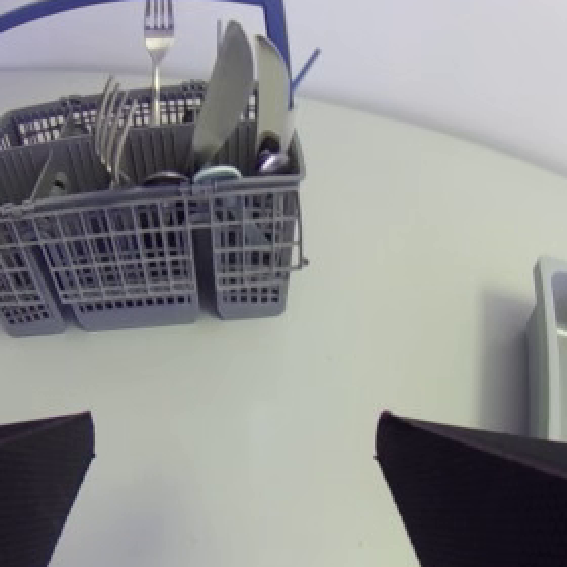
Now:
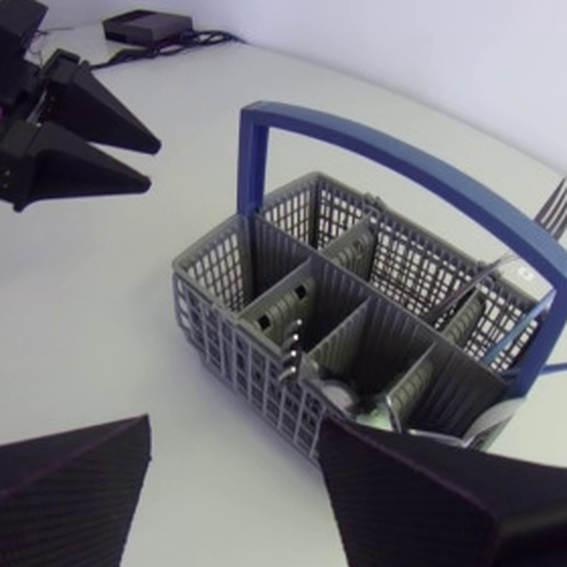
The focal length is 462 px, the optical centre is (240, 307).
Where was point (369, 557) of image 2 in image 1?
on the gripper
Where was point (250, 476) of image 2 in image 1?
out of view
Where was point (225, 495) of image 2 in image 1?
out of view
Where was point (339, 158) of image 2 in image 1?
hidden
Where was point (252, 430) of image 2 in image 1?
out of view
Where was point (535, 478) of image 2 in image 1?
on the gripper
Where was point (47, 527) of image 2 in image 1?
on the gripper
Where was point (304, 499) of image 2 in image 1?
out of view
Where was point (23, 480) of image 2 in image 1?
on the gripper
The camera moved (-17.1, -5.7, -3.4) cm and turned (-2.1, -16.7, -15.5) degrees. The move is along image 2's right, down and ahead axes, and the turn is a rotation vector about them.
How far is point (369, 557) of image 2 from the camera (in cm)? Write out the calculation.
In image 1: it moves with the camera, so can't triangulate
Depth ≈ 8.9 cm
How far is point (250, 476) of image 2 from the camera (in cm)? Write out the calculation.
In image 1: out of view, so can't triangulate
Depth ≈ 32.3 cm
